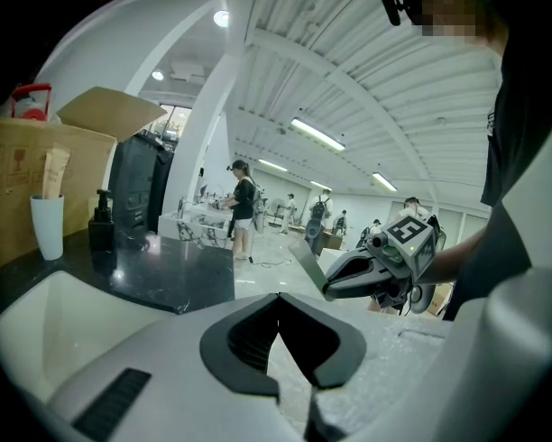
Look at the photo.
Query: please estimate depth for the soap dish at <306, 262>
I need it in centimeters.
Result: 19.7 centimeters
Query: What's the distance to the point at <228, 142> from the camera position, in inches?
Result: 156.7 inches
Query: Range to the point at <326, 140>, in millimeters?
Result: 2328 millimeters
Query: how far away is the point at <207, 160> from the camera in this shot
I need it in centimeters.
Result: 388.9 centimeters
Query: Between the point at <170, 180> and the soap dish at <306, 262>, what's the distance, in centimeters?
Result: 145.7 centimeters
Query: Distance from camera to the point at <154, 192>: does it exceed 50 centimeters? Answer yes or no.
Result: yes
